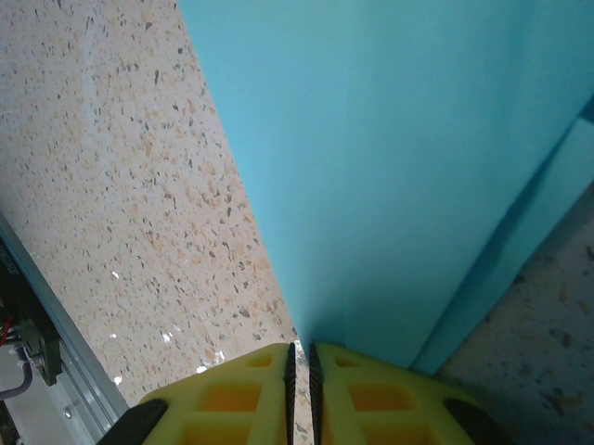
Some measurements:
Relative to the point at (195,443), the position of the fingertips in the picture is higher.
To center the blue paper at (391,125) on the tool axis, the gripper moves 1.5 centimetres right and 5.9 centimetres up.
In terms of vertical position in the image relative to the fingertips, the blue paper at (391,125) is further up.
